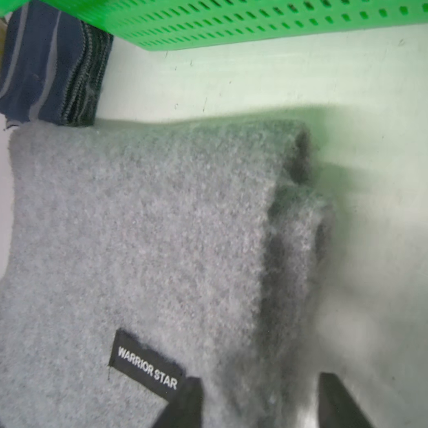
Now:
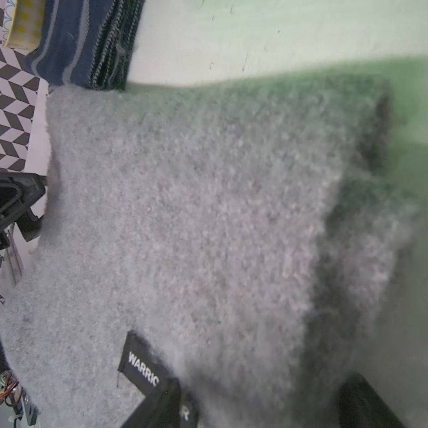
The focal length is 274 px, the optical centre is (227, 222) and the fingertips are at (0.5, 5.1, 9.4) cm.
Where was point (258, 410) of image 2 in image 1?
[233, 352]
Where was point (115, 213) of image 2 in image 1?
[99, 230]
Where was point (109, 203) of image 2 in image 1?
[93, 222]
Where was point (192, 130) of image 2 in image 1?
[169, 158]
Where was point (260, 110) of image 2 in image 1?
[221, 144]
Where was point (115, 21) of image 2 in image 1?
[84, 66]
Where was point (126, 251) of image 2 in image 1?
[112, 260]
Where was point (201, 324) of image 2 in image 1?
[185, 302]
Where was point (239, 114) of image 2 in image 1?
[205, 146]
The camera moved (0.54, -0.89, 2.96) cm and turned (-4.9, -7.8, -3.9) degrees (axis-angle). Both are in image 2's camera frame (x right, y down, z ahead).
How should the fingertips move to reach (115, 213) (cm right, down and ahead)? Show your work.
Match in image 1: (99, 230)
Lens distortion: small
Without the rotation = (99, 230) rotated by (4.9, 7.8, 3.9) degrees = (142, 200)
Shift in x = 142 - 115 = 27 px
Pixels from centre = 142 - 227 = -85 px
Depth = (focal length × move right - pixels from centre × move ahead) / shift = (274 × 0.54 - (-85) × 2.96) / 27 = (147.96 - (-251.6)) / 27 = 399.56 / 27 = 14.8 cm
Right of the camera = (x - centre x) × depth / focal length = (115 - 227) × 14.8 / 274 = -6.0 cm
Down from the camera = (y - centre y) × depth / focal length = (213 - 222) × 14.8 / 274 = -0.5 cm
From the fingertips = (right, down, depth) - fingertips = (-6.0, -0.5, 14.8) - (0.5, 5.1, 9.4) = (-6.5, -5.6, 5.4) cm
Between the fingers? no
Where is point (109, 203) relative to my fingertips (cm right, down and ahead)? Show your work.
Match in image 1: (93, 222)
Lens distortion: small
Without the rotation = (93, 222) rotated by (4.9, 7.8, 3.9) degrees = (137, 192)
Shift in x = 137 - 109 = 28 px
Pixels from centre = 137 - 227 = -90 px
Depth = (focal length × move right - pixels from centre × move ahead) / shift = (274 × 0.54 - (-90) × 2.96) / 28 = (147.96 - (-266.4)) / 28 = 414.36 / 28 = 14.8 cm
Right of the camera = (x - centre x) × depth / focal length = (109 - 227) × 14.8 / 274 = -6.4 cm
Down from the camera = (y - centre y) × depth / focal length = (203 - 222) × 14.8 / 274 = -1.0 cm
From the fingertips = (right, down, depth) - fingertips = (-6.4, -1.0, 14.8) - (0.5, 5.1, 9.4) = (-6.9, -6.1, 5.4) cm
Between the fingers? no
